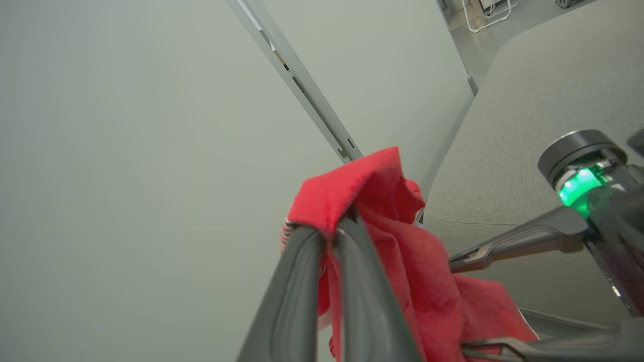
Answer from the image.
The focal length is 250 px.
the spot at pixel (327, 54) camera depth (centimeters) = 74
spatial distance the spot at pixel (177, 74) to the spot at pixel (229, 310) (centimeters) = 55
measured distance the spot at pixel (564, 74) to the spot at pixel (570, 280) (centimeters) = 51
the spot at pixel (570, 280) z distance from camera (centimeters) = 38
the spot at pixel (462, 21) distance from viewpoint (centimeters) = 299
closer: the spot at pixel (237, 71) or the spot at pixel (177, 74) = spot at pixel (177, 74)
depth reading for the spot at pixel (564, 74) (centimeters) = 56
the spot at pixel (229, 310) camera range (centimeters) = 57
